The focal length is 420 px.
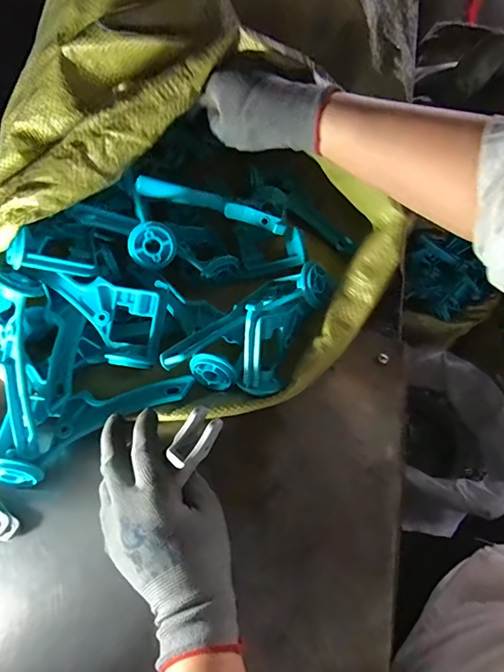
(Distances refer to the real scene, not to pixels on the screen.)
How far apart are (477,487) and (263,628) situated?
0.386 meters

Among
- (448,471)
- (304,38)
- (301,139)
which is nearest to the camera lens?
(301,139)

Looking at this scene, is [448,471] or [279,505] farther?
[448,471]

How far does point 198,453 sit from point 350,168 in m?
0.259

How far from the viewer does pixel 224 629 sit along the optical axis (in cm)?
27.3

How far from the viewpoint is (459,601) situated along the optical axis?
0.360 meters

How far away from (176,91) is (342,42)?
27.2 centimetres

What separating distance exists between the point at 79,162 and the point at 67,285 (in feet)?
0.366

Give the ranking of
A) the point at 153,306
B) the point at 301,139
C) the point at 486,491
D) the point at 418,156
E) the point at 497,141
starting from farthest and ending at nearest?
1. the point at 486,491
2. the point at 153,306
3. the point at 301,139
4. the point at 418,156
5. the point at 497,141

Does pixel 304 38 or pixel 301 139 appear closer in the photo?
pixel 301 139

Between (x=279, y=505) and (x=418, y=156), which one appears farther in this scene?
(x=279, y=505)

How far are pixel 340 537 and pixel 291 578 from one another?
51 mm

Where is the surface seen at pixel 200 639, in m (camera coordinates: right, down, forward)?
(-0.032, 0.189, 0.262)

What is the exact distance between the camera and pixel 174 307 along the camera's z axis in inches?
16.61

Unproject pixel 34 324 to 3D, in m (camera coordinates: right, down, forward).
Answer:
(-0.207, -0.011, 0.401)

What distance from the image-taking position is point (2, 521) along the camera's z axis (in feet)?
1.054

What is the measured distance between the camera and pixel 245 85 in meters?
0.363

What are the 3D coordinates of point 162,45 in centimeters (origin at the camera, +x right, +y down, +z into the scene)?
(-8.2, -26.7, 38.5)

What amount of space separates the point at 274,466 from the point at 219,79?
0.344 m

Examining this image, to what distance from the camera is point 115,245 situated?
0.428 metres

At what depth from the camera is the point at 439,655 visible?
0.331 m

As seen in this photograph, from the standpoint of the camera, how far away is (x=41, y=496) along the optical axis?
353 millimetres

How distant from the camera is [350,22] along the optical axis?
1.684ft
